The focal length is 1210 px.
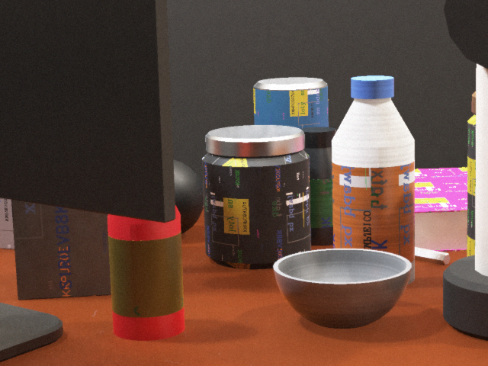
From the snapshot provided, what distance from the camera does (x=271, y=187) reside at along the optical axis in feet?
2.937

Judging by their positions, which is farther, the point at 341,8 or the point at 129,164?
the point at 341,8

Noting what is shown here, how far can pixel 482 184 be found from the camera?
2.421ft

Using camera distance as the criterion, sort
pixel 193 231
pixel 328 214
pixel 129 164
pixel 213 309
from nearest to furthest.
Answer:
pixel 129 164 → pixel 213 309 → pixel 328 214 → pixel 193 231

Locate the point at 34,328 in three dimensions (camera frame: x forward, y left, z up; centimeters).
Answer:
(75.0, 13.0, -9.0)

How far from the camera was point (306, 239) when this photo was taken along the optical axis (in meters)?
0.926

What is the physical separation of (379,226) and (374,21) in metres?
0.653

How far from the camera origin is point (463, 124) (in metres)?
1.490

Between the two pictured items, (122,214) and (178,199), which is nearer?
(122,214)

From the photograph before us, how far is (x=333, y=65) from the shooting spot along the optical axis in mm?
1454

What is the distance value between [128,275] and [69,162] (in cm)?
14.6

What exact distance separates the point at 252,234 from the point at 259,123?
0.185 metres

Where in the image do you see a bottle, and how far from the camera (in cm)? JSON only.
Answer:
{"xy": [374, 174], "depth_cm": 83.4}

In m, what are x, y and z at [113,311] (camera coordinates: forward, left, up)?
(0.761, 0.082, -0.081)

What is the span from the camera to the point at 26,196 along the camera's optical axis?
2.104 ft

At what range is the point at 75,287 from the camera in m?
0.850

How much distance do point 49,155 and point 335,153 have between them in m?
0.280

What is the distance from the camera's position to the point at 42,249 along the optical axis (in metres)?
0.842
